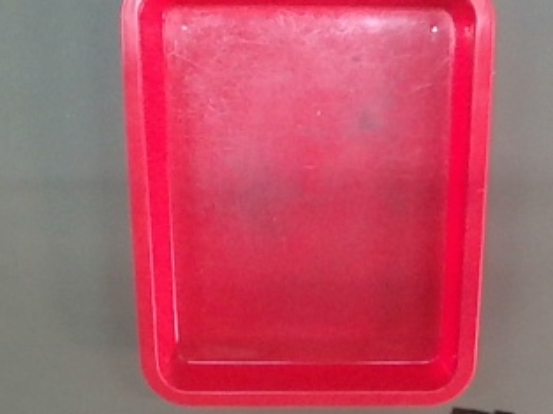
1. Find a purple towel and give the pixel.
I can't tell, because I don't see any purple towel.
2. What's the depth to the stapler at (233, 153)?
I don't see a stapler.
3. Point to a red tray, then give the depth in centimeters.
(307, 184), 53.3 centimetres
